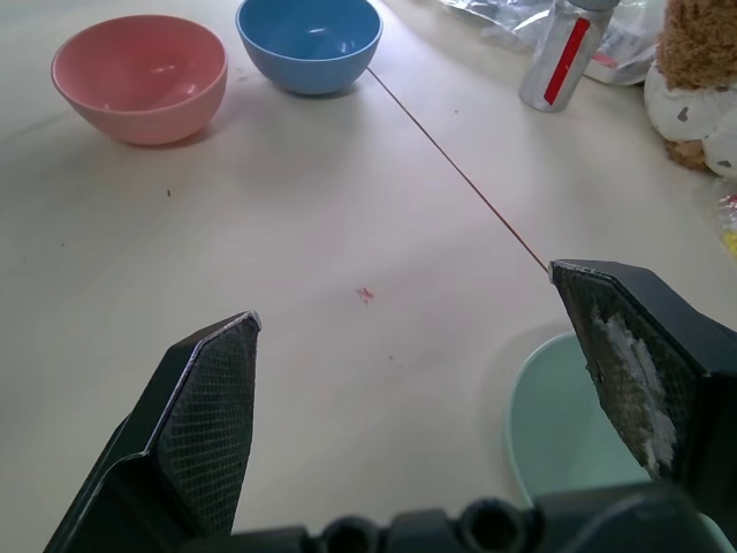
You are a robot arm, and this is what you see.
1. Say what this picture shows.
A robot gripper's view of a white table holding pink, blue and pale green bowls, with a few other items in the upper right.
2. the depth at point [700, 216] in m? No need to be exact. Reply in plain English.
That's 0.40 metres.
3. i need the depth for the pink bowl at [137, 77]
[m] No need to be exact. Reply in plain English.
Approximately 0.39 metres.
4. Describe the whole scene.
A black two-fingered gripper reaches over a white tabletop with a pink bowl and a blue bowl at the back and a pale green bowl partly hidden by the right finger. A silver cylindrical object with a red stripe, some clear plastic packaging and a brown fuzzy item with white fabric sit toward the upper right. A thin reddish-brown line runs diagonally across the table, and there is a small red mark near the middle.
5. Depth of point [491, 143] from the viewer in m? No need to be exact. Reply in plain English.
Its depth is about 0.42 metres.
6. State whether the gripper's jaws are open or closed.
The gripper's jaws are open.
